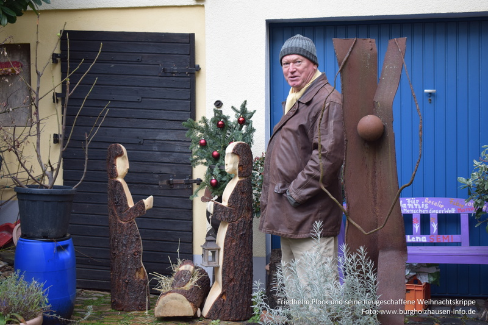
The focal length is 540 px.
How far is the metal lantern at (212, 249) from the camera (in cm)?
469.9
